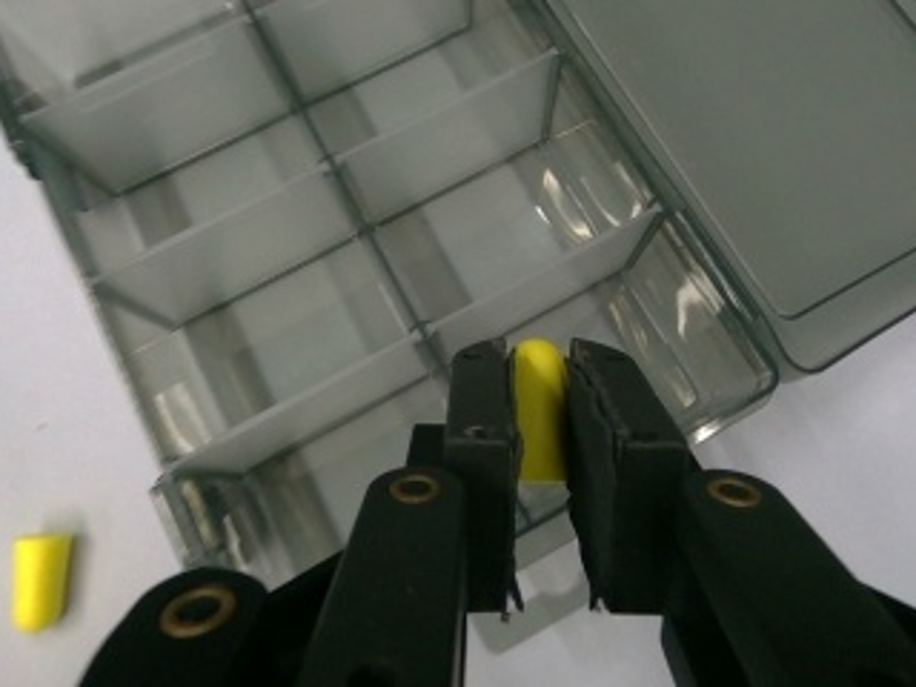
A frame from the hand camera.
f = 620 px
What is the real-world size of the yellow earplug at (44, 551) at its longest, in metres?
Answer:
around 0.023 m
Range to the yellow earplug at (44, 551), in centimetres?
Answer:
around 16.1 cm
